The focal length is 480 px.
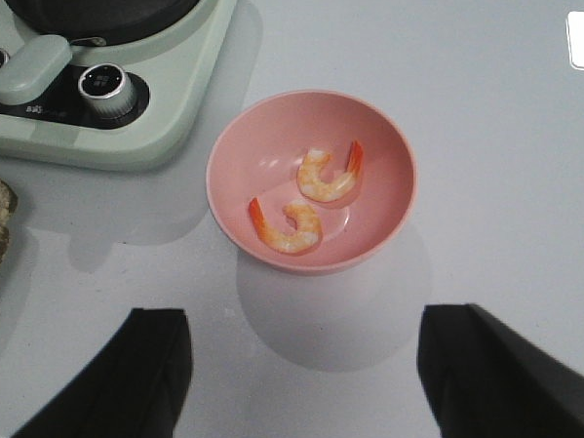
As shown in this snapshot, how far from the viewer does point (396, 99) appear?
0.405 m

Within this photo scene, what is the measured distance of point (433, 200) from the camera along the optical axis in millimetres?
359

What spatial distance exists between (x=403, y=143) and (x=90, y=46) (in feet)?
0.784

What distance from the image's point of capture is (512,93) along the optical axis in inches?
15.81

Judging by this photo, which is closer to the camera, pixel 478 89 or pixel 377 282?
pixel 377 282

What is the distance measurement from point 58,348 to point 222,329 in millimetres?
108

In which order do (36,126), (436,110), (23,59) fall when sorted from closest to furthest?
1. (23,59)
2. (36,126)
3. (436,110)

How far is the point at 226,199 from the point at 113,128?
9.1 cm

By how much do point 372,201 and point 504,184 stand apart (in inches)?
4.25

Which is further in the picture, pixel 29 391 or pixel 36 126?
pixel 36 126

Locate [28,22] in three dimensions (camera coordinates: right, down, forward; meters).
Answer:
(-0.195, -0.146, 0.359)

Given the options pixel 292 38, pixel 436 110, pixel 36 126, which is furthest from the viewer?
pixel 292 38

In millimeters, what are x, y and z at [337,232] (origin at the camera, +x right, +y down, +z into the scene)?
(32, 10, 338)

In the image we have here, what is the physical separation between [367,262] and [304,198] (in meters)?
0.065

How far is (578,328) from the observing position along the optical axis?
313 mm

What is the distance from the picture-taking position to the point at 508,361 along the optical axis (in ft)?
0.281

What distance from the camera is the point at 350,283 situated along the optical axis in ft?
1.093

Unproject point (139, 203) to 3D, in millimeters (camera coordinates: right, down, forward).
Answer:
(-116, -12, 368)

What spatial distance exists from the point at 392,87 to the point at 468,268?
0.556ft

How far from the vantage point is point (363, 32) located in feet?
1.445

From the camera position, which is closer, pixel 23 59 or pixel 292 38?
pixel 23 59

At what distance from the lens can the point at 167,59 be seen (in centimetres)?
35.2

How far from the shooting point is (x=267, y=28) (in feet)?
1.464
